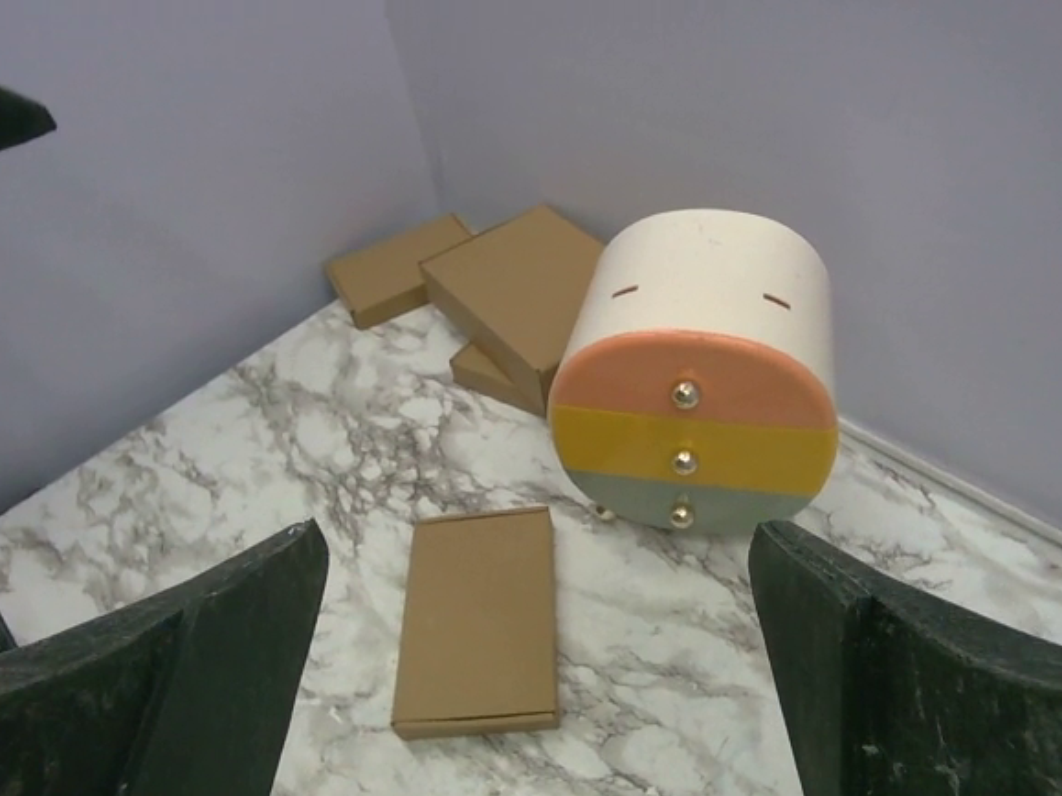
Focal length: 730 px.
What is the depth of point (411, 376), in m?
0.88
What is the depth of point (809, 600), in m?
0.12
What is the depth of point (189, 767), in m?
0.09
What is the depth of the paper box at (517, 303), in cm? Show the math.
Actual size ≈ 19.1 cm
Endpoints: (477, 343), (589, 235)
Size in the image = √((589 - 477)² + (343 - 235)²) = 156 px
Depth = focal length × actual size / size in the image = 730 × 19.1 / 156 = 89.4 cm
